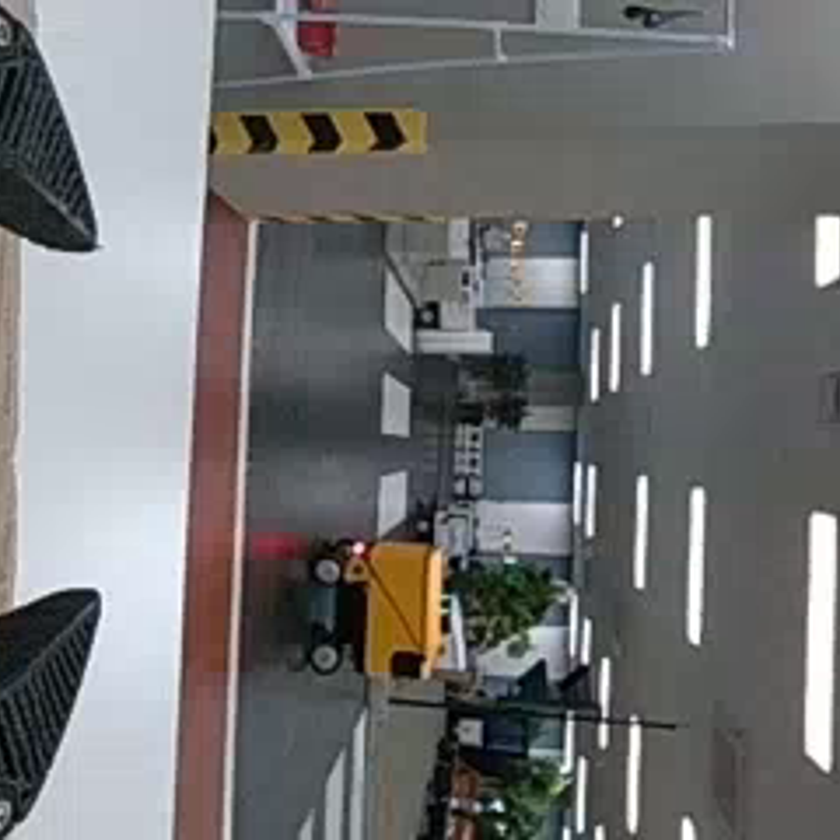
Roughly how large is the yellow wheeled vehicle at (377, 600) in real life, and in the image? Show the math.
True size ≈ 71.2 cm
Edges: (375, 672), (380, 543)
Apparent size = √((380 − 375)² + (672 − 543)²) = 129 px
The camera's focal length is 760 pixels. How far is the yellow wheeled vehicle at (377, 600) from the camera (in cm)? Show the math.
Distance from the camera = focal length × true size / apparent size = 760 × 71.2 / 129 = 419.5 cm
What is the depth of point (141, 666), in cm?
52.2
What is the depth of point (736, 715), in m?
5.095
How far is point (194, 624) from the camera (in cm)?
290.2
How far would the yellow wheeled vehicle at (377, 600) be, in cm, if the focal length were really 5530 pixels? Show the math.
Distance from the camera = focal length × true size / apparent size = 5530 × 71.2 / 129 = 3052.2 cm
